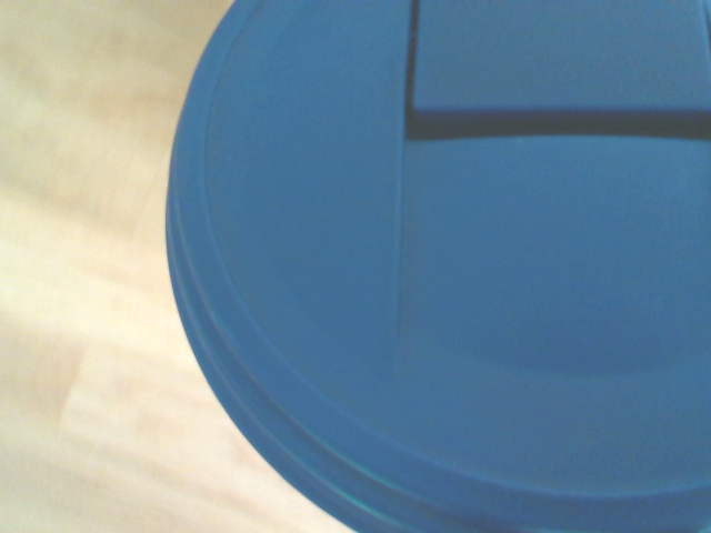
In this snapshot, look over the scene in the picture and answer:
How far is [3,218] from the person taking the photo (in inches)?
14.30

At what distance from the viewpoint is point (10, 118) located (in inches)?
14.47

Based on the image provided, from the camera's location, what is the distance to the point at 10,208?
0.36m

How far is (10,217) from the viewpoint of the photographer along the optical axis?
36.3 cm

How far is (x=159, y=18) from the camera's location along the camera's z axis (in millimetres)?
383

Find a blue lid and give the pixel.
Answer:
(444,278)
